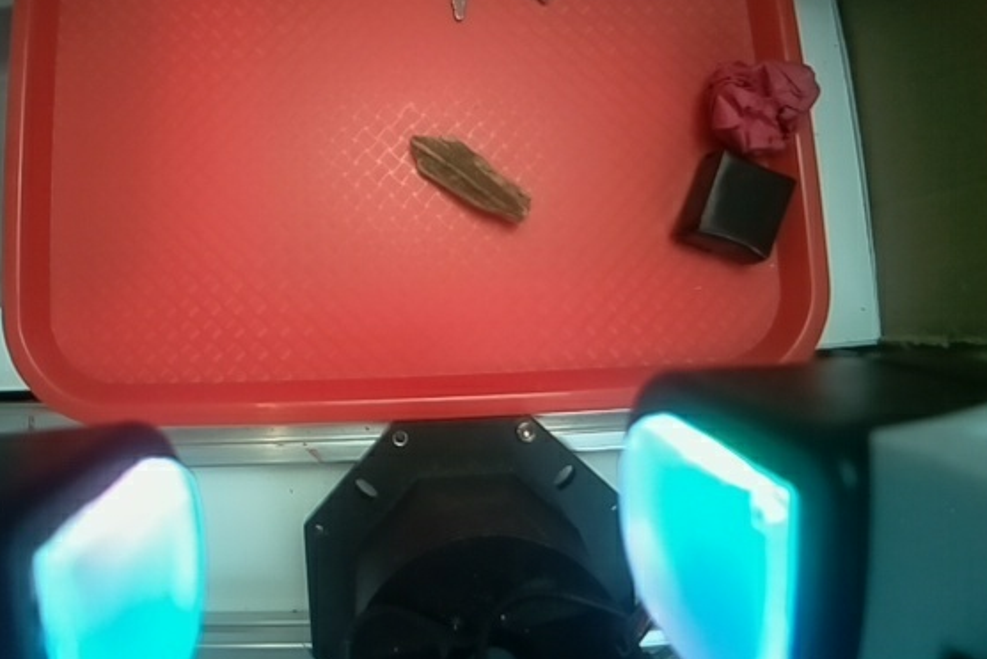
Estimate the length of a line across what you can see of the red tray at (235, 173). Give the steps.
Physical size ≈ 35.5 cm
Edges: (7, 141), (701, 119)
Size in pixels = √((701 − 7)² + (141 − 119)²) = 694 px
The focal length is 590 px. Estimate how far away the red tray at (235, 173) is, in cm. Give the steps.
Distance = focal length × physical size / size in pixels = 590 × 35.5 / 694 = 30.2 cm
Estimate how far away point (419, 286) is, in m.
0.295
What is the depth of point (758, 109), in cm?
28.4
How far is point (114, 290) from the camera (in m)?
0.290
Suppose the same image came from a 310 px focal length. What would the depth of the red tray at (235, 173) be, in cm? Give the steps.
Distance = focal length × physical size / size in pixels = 310 × 35.5 / 694 = 15.9 cm
